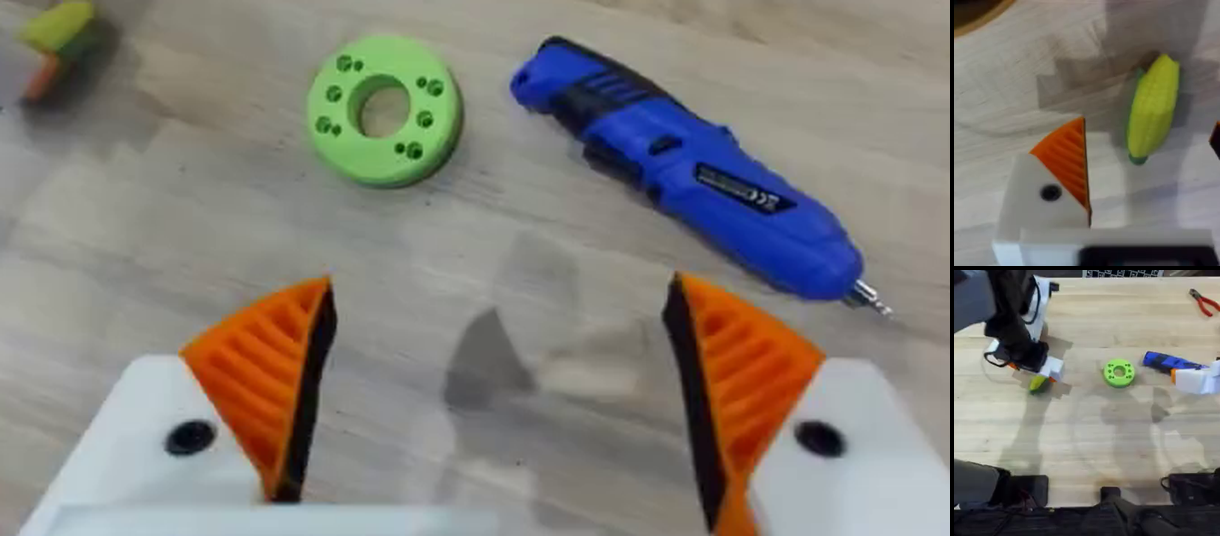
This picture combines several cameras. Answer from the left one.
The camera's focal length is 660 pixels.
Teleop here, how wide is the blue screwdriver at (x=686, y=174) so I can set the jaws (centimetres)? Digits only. 4.9
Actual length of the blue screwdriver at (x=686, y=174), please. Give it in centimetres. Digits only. 23.2
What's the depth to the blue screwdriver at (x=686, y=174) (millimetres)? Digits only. 332
